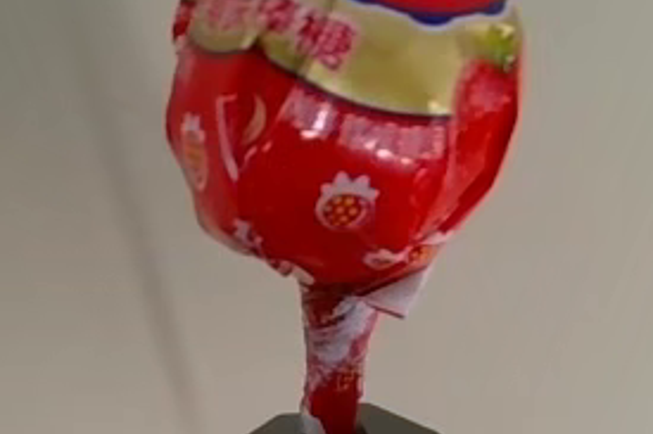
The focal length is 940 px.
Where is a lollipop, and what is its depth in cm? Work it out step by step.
Position in the image: (350, 48)
Endpoints: (177, 76), (456, 229)
Size in the image = sqrt((456 - 177)^2 + (229 - 76)^2) = 318 px
Physical size: about 2.6 cm
Distance = focal length * physical size / size in the image = 940 * 2.6 / 318 = 7.7 cm
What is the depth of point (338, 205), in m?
0.07
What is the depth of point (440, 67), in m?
0.07
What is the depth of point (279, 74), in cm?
7.2
